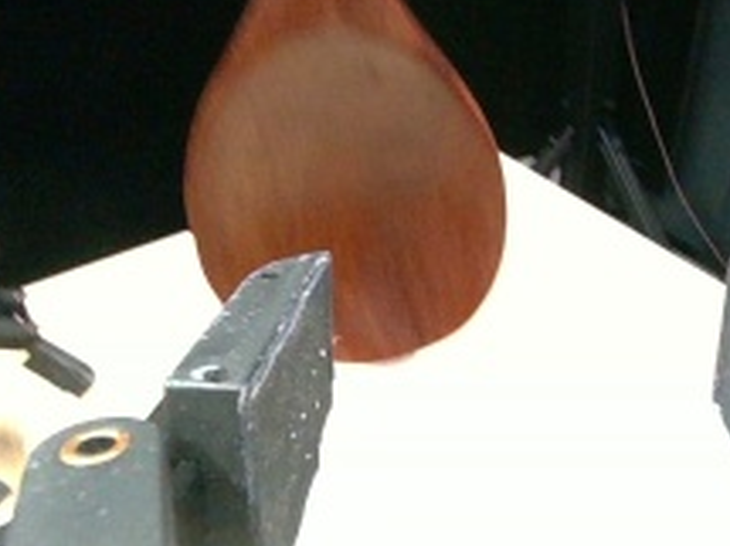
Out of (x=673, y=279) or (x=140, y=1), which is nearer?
(x=673, y=279)

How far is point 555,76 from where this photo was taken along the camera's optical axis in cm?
150.8

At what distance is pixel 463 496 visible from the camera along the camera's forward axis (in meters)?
0.39

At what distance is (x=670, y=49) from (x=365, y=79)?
53.48 inches

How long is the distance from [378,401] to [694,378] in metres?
0.20

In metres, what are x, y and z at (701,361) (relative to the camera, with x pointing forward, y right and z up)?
(0.456, 0.218, -0.058)

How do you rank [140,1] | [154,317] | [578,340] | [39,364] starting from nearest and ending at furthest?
[39,364], [578,340], [154,317], [140,1]

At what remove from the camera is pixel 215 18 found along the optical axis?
113.7 centimetres

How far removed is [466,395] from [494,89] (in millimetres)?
1114

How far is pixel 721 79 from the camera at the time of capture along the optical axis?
1.27m

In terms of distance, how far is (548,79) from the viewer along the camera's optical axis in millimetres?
1505

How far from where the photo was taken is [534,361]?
475 mm

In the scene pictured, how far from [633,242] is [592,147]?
94.4cm

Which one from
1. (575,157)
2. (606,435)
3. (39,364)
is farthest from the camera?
(575,157)

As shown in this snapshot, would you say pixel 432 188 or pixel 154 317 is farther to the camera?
pixel 154 317

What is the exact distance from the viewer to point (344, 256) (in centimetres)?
16.5

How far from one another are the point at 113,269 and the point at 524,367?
0.34 m

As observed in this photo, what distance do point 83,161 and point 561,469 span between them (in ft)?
3.13

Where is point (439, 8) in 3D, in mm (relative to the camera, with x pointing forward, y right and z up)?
(1319, 137, 481)

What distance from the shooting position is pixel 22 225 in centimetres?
115.1

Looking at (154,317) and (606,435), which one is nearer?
(606,435)

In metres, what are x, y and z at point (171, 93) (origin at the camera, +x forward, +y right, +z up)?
(1.160, -0.292, 0.276)

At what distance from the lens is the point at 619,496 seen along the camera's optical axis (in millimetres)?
386
